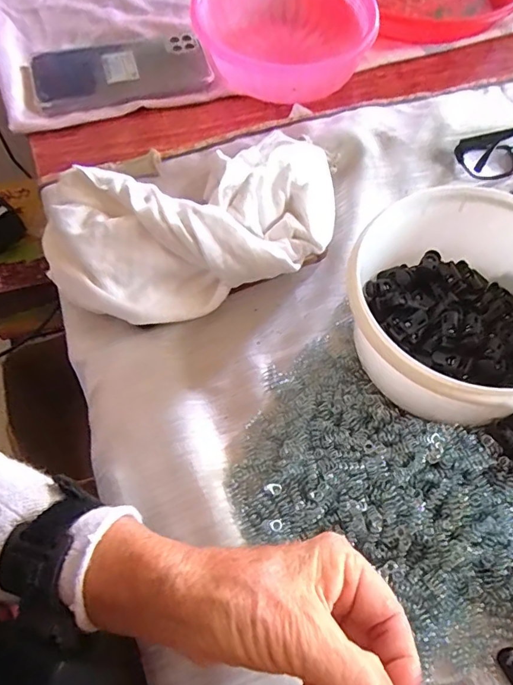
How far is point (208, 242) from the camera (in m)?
0.322
